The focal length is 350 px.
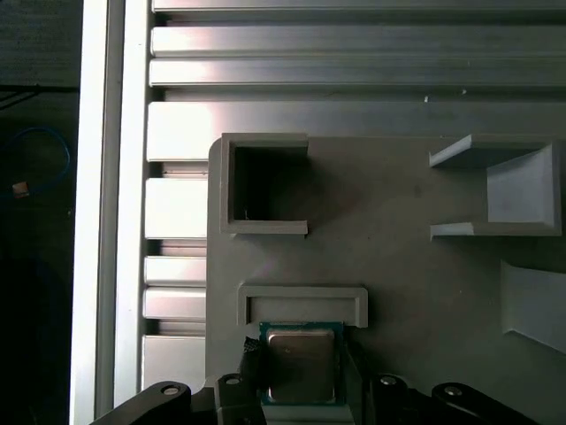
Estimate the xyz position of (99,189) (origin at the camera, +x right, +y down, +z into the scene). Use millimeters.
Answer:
(-95, -14, 179)

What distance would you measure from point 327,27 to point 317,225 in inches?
4.07

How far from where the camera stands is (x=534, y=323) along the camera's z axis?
146 mm

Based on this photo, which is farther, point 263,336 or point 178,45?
point 178,45

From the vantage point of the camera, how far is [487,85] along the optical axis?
17.7cm

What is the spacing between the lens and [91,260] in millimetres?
178

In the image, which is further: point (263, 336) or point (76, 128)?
point (76, 128)

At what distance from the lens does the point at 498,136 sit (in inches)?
5.20

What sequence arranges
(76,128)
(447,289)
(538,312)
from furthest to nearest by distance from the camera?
1. (76,128)
2. (447,289)
3. (538,312)

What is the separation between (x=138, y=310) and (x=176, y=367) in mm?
35

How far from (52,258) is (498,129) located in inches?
47.38

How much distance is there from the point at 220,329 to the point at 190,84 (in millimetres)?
125

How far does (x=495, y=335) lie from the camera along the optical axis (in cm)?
16.5

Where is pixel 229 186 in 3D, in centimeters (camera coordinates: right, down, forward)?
(-2.0, -1.2, 13.3)

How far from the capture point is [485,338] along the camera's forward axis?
6.48 inches

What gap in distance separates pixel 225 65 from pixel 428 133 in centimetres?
10.9

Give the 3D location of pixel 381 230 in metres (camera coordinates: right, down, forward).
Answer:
(0.047, 0.007, 0.168)

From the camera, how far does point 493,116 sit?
175 millimetres

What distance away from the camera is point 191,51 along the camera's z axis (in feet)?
0.600

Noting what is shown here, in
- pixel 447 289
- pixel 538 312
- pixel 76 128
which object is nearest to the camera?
pixel 538 312

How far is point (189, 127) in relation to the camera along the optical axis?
18.0cm

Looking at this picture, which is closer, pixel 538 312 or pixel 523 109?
pixel 538 312

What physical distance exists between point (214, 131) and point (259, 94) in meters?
0.031
